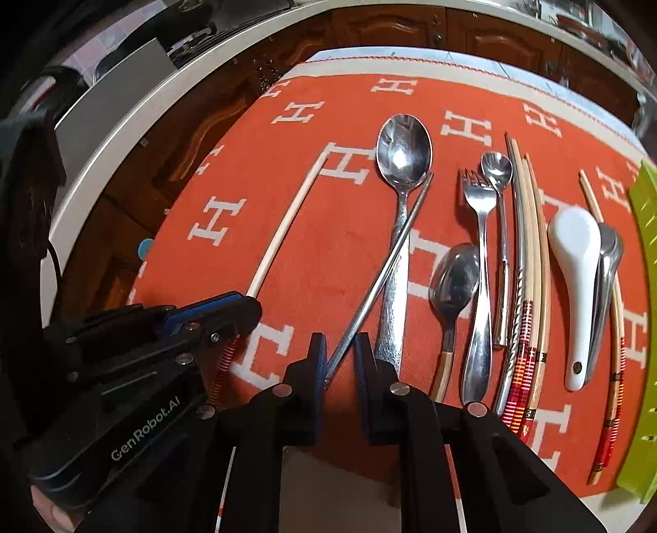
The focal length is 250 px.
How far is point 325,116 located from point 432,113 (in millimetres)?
105

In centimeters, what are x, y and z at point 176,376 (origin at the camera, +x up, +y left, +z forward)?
(-3.1, 5.3, 6.6)

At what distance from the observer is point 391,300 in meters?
0.133

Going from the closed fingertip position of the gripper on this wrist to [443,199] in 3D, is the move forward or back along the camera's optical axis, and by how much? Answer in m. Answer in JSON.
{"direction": "forward", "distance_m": 0.021}

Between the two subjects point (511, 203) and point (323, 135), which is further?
point (323, 135)

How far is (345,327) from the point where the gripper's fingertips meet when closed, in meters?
0.013

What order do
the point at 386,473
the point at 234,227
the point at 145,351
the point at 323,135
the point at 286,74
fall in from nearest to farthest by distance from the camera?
the point at 145,351, the point at 386,473, the point at 234,227, the point at 323,135, the point at 286,74

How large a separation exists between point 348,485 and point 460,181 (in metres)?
0.202

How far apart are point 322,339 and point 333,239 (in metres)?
0.066

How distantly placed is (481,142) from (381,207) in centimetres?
11.5

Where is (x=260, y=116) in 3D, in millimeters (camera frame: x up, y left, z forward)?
(198, 94, 243)

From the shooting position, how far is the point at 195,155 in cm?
33.8

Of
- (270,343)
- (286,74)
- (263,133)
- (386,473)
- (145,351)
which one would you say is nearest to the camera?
(145,351)

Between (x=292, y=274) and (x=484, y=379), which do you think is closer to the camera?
(x=484, y=379)

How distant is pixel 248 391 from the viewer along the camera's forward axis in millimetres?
130

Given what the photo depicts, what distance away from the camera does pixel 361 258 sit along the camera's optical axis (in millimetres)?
147

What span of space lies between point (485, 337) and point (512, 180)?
0.122 m

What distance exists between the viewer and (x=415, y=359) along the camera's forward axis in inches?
4.71

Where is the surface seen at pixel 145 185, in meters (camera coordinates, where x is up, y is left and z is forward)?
(0.140, 0.283, 0.267)

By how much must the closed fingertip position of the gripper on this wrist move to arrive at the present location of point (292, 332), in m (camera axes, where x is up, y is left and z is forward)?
(0.008, 0.028, 0.009)

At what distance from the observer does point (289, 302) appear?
0.478 feet

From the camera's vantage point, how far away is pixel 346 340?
0.130m

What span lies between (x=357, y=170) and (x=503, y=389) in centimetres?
17.1

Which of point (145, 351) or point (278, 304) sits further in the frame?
point (278, 304)

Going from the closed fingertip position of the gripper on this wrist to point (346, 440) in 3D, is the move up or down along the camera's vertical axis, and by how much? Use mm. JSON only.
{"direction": "down", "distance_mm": 45}

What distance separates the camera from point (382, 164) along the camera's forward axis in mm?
161

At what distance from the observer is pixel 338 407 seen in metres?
0.118
